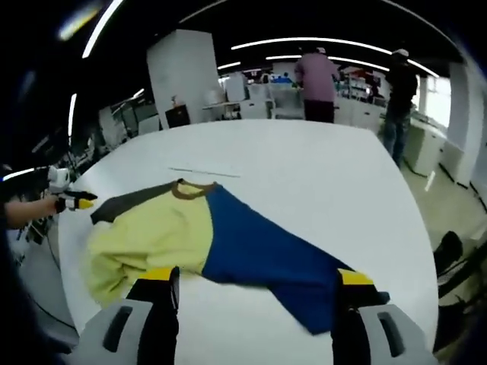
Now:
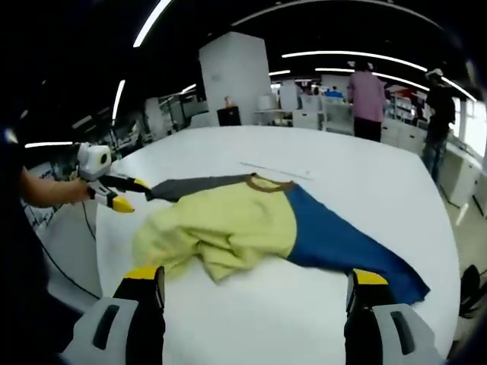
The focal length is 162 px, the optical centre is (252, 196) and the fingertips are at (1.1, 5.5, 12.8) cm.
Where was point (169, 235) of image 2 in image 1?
[97, 263]
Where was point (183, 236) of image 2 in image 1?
[107, 262]
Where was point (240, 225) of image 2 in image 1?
[156, 243]
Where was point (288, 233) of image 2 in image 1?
[202, 246]
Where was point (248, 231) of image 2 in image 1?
[164, 249]
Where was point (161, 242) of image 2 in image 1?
[95, 270]
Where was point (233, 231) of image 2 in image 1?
[149, 251]
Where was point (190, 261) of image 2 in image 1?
[122, 283]
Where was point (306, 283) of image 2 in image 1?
[221, 301]
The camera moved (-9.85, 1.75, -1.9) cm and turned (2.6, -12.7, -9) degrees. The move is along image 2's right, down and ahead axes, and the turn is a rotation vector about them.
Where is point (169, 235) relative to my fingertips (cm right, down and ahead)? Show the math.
Same point in image 1: (97, 263)
Lens distortion: too large to triangulate
Depth by eye ~ 21.5 cm
Right of the camera ~ -12.5 cm
Down from the camera ~ 5.9 cm
Offset = (right, down, depth) - fingertips = (-12.5, 5.9, 21.5) - (1.1, 5.5, 12.8) = (-13.6, 0.4, 8.7) cm
Would the fingertips close on that exact spot? no
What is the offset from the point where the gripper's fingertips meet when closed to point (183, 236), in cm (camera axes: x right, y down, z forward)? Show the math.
Same point in image 1: (107, 262)
Lens distortion: too large to triangulate
Depth by eye ~ 22.4 cm
Right of the camera ~ -10.5 cm
Down from the camera ~ 6.0 cm
Offset = (right, down, depth) - fingertips = (-10.5, 6.0, 22.4) - (1.1, 5.5, 12.8) = (-11.6, 0.5, 9.6) cm
Would the fingertips close on that exact spot? no
